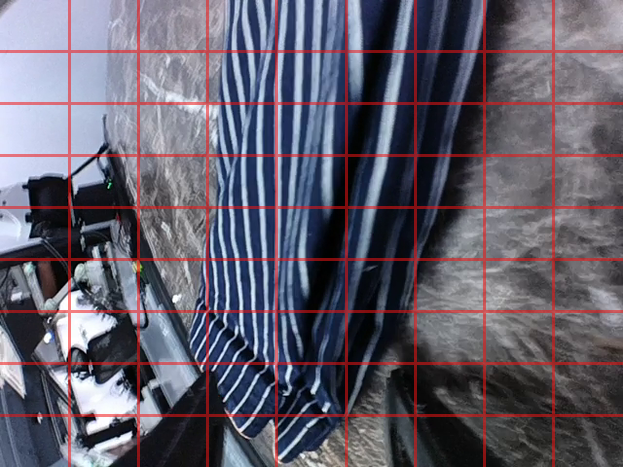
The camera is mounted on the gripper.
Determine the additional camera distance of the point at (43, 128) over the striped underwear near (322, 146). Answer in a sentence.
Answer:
Subtracting the depth of the striped underwear near (322, 146) from that of the point at (43, 128) gives 40.7 centimetres.
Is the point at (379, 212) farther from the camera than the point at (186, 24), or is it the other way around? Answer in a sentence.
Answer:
For the point at (379, 212) versus the point at (186, 24), the deeper object is the point at (186, 24).
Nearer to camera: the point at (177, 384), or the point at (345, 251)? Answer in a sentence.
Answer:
Between the point at (177, 384) and the point at (345, 251), the one that comes first in depth is the point at (345, 251).
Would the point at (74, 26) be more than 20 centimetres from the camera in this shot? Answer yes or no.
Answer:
Yes.
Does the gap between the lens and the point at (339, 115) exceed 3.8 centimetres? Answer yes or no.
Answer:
Yes.
